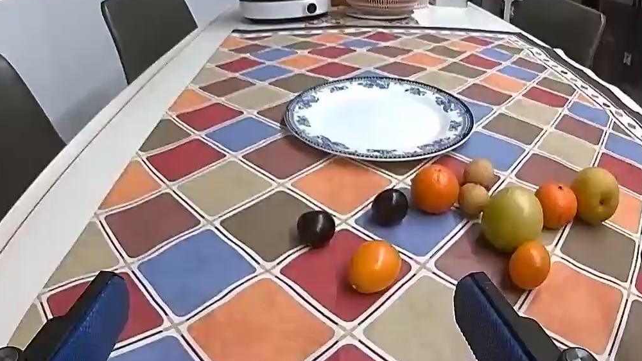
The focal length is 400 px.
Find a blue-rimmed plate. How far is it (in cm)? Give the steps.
Pixel: (376, 119)
Opposite edges: (286, 112), (472, 125)
Size in pixels = √((472 - 286)² + (125 - 112)²) = 186 px
Physical size ≈ 21.4 cm
Depth = focal length · physical size / size in pixels = 400 · 21.4 / 186 = 46.0 cm
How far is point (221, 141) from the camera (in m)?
0.43
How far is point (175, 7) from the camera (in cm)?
110.3
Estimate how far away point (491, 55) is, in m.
0.67
